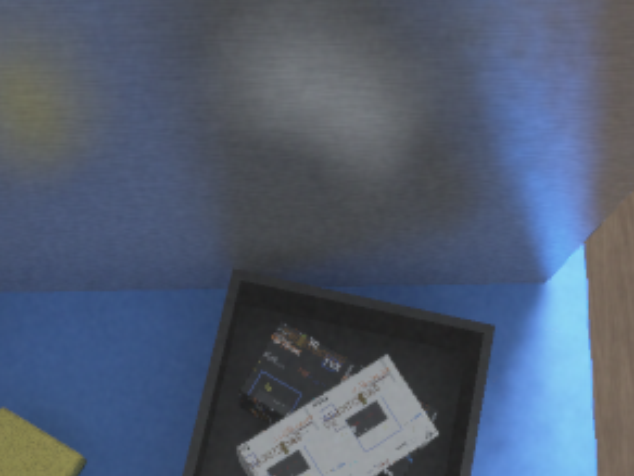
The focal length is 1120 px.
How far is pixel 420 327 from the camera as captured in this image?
852 millimetres

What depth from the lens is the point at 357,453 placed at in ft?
2.58

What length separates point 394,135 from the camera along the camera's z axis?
61.4 centimetres

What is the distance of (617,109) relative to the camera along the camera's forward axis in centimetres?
59.0

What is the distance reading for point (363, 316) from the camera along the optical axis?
0.86m

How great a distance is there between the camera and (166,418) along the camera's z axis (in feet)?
2.86

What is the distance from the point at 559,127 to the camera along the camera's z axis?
2.002 feet
